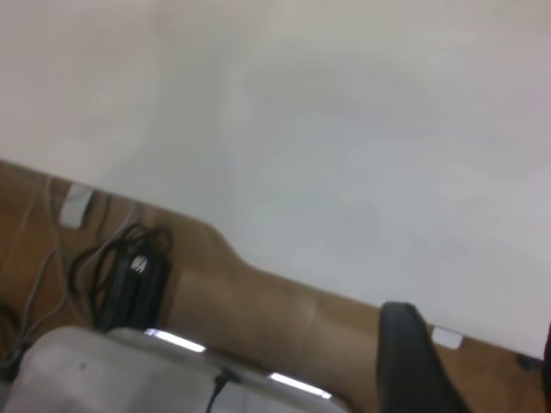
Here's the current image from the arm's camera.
Locate the table and estimate the distance from the camera (millimeters).
(344, 146), 440 mm

What distance separates the surface at (521, 34) from the camera? Tell me briefly.
Somewhere near 430 mm.

If I drew a straight line from the surface at (333, 36) to the surface at (344, 358), how long would it be? Tell me briefly.
My estimate is 1113 mm.

